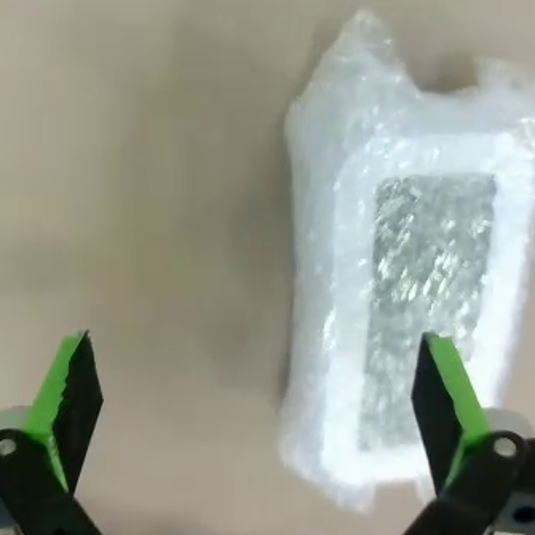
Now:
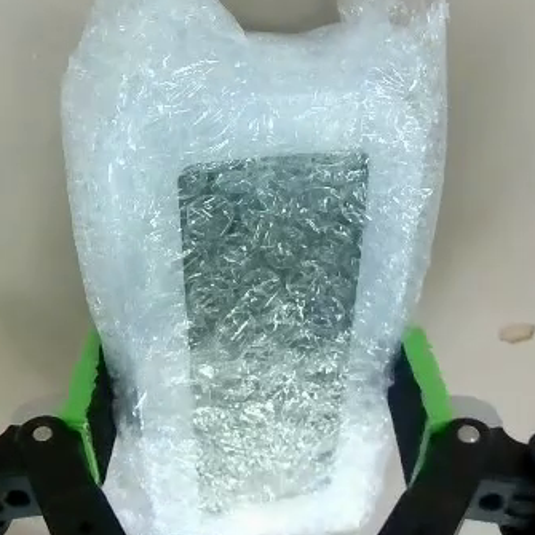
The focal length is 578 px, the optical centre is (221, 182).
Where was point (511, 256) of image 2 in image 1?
out of view
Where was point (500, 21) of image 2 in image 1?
out of view
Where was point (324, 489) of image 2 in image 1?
hidden
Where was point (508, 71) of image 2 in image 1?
out of view
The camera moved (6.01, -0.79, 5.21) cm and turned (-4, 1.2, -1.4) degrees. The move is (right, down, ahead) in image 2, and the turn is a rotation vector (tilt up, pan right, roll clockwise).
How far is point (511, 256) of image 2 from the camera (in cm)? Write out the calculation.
Match in image 1: out of view, so can't triangulate
Estimated depth ≈ 18.3 cm
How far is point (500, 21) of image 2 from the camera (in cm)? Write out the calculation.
Match in image 1: out of view, so can't triangulate
Estimated depth ≈ 15.4 cm
